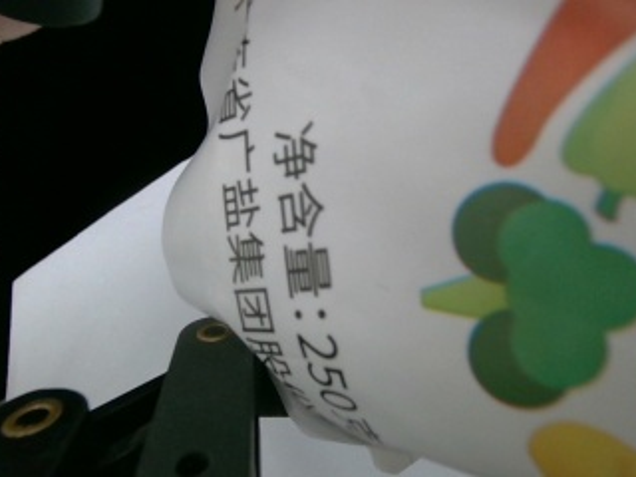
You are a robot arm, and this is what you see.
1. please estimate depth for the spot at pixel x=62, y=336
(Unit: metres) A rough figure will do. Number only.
0.30
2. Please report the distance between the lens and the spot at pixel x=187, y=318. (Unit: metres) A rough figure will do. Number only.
0.26
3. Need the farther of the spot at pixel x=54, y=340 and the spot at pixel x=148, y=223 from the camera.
spot at pixel x=148, y=223
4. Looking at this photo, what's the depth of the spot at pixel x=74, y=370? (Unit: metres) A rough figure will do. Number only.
0.27
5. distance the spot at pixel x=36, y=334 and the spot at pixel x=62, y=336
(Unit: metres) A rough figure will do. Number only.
0.03
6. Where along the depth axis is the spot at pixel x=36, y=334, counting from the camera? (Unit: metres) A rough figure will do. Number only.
0.32
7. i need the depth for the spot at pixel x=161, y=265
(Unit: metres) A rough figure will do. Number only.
0.31
